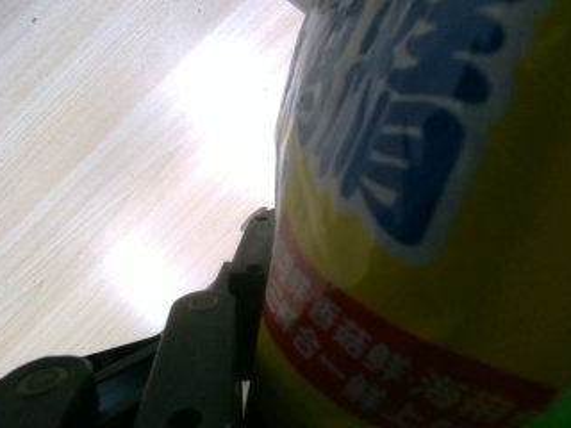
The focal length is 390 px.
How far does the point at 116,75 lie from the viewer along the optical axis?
0.204 m

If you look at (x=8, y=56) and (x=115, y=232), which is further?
(x=115, y=232)

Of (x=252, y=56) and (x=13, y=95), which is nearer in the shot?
(x=13, y=95)

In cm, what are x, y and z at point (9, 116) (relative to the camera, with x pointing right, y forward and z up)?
(-12.5, 18.5, 4.4)

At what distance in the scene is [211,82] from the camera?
0.809 ft

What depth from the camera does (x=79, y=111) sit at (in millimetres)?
205

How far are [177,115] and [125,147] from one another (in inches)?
1.45

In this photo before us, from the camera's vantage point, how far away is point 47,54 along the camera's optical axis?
0.175 m

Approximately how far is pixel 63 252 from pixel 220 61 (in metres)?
0.165

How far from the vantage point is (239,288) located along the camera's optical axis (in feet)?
0.307

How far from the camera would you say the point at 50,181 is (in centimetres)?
22.3

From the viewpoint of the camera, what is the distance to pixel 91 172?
0.777 ft

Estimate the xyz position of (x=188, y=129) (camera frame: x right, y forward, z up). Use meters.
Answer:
(-0.064, 0.262, 0.056)

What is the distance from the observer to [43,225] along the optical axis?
0.796 ft

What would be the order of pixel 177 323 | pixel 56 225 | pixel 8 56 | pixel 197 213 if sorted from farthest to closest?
1. pixel 197 213
2. pixel 56 225
3. pixel 8 56
4. pixel 177 323

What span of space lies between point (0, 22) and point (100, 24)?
0.037 metres

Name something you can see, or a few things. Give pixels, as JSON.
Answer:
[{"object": "yellow pouch", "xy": [488, 223]}]

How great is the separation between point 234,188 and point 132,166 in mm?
111
